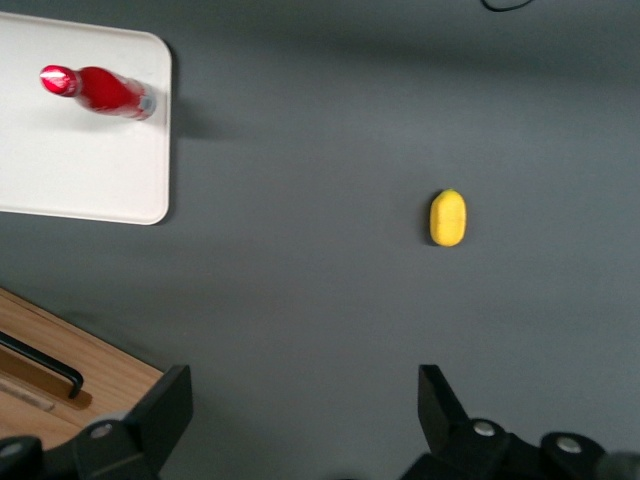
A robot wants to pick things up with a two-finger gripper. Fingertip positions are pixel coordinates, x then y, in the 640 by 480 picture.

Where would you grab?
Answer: [[80, 112], [86, 62]]

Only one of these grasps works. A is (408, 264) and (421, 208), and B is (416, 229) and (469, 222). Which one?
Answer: B

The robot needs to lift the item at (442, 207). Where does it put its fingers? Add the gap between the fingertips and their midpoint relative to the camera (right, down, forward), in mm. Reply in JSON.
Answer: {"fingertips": [[418, 226], [469, 212]], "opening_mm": 81, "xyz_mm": [184, -32, 594]}

